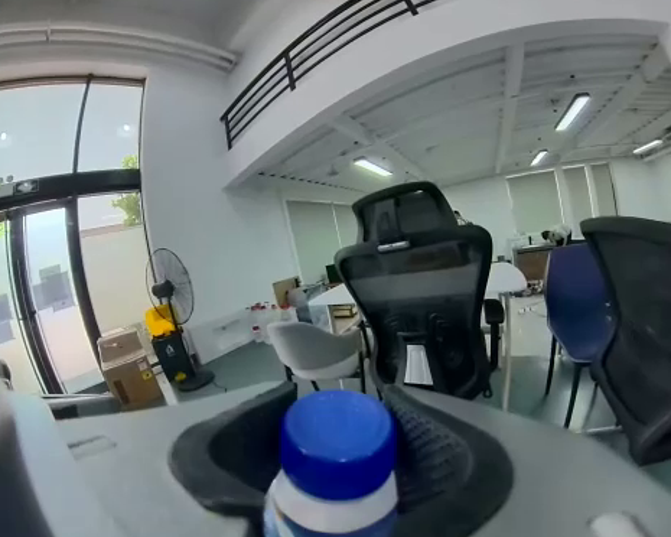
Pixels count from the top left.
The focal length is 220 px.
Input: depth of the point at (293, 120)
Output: The point at (293, 120) sits about 208.4 cm away.
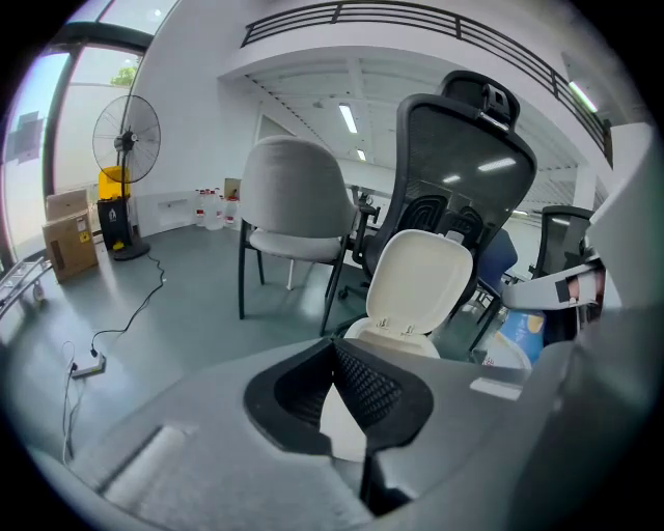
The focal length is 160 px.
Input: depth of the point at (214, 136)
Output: The point at (214, 136) sits about 173.7 cm away.
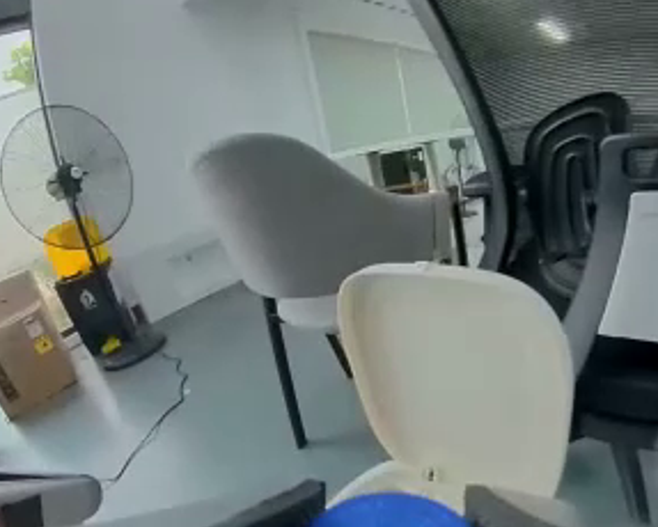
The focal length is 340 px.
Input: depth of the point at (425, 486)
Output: The point at (425, 486) sits about 29.6 cm away.
